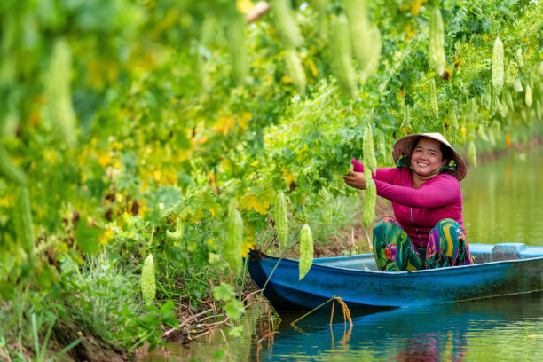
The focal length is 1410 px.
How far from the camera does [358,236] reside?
22.0 m

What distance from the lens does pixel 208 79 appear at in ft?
27.7

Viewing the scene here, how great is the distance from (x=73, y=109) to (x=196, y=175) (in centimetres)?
457

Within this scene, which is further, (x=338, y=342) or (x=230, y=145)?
(x=338, y=342)

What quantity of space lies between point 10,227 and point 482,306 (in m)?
7.06

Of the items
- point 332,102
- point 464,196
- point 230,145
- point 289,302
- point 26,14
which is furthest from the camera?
point 464,196

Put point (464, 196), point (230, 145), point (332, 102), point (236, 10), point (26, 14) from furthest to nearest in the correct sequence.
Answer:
1. point (464, 196)
2. point (332, 102)
3. point (230, 145)
4. point (236, 10)
5. point (26, 14)

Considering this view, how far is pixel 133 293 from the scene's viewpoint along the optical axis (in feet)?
37.7

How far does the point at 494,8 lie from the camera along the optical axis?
555 inches

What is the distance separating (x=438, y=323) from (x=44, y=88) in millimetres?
7403

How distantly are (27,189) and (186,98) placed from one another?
1170mm

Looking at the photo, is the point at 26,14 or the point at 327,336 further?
the point at 327,336

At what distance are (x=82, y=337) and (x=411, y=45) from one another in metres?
4.50

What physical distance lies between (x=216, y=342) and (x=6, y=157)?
5653mm

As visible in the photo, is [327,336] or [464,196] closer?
[327,336]

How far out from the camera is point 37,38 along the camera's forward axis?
228 inches

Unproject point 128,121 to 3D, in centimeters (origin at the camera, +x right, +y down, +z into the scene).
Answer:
(-85, -35, 834)

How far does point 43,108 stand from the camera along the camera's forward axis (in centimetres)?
667

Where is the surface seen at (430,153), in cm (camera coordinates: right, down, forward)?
(156, -26, 1377)

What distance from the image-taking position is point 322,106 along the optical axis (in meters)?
11.0

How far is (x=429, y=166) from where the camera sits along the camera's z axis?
13773 mm

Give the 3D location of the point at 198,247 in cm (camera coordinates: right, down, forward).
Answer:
(-59, 53, 1132)

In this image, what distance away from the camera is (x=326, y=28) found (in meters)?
8.49
